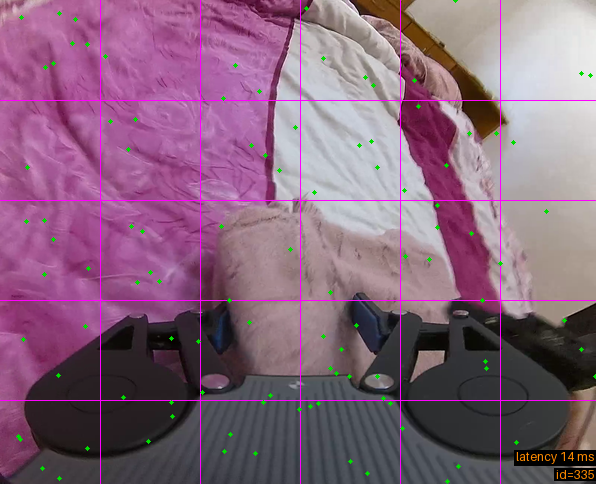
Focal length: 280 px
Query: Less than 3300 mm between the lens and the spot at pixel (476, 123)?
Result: Yes
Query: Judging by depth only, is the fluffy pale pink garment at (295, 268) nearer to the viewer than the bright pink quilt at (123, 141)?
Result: Yes
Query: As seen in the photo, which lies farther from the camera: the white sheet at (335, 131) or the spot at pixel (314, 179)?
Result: The white sheet at (335, 131)
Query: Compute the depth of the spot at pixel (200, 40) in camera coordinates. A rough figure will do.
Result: 315 mm
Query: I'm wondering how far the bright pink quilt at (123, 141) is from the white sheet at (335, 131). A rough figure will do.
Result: 279 mm
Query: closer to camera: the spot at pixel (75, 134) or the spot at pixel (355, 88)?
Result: The spot at pixel (75, 134)
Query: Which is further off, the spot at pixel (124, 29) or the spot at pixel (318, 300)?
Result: The spot at pixel (124, 29)
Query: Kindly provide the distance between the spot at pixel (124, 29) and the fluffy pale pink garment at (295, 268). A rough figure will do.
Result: 373 mm
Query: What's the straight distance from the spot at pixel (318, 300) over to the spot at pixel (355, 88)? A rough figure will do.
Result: 469 mm
